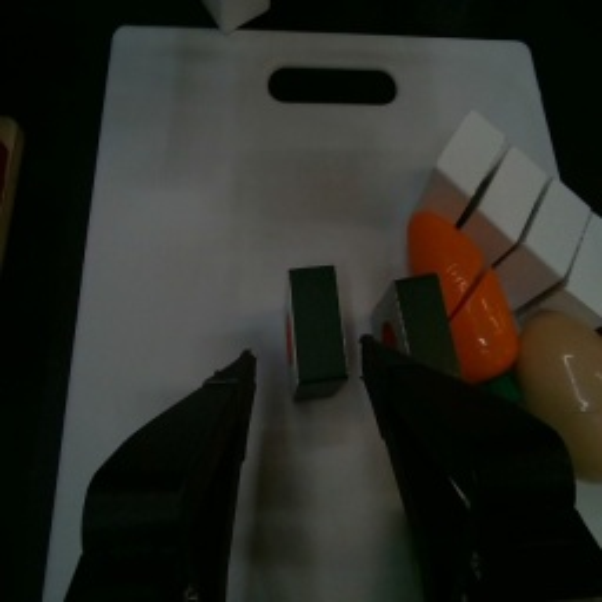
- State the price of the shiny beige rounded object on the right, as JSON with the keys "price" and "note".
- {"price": null, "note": "The price can't be told from the photo."}
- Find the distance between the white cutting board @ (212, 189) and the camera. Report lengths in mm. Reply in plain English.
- Maybe 176 millimetres.
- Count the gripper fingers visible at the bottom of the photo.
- Two
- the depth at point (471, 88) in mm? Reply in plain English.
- About 202 millimetres from the camera.
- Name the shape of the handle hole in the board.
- A rounded slot
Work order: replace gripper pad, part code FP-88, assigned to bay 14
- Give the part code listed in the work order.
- FP-88
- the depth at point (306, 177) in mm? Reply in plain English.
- It's about 181 millimetres away.
